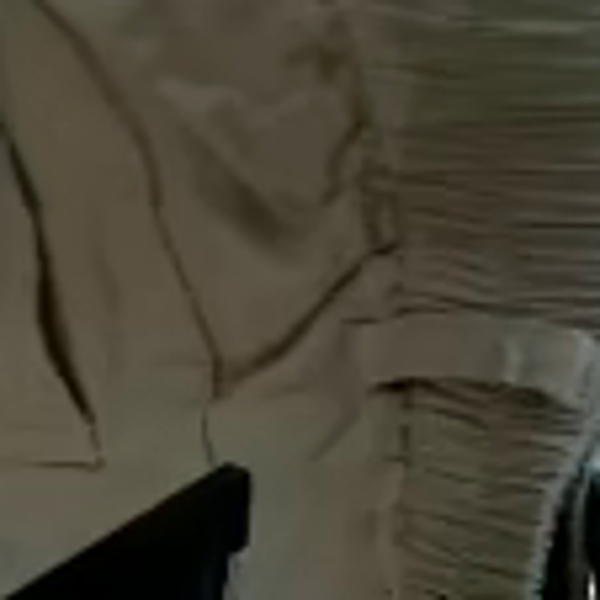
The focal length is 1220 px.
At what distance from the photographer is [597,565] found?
151 mm

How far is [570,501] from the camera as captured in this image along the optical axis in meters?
0.167

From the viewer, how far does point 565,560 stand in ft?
0.566

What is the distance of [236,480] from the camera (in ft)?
0.519
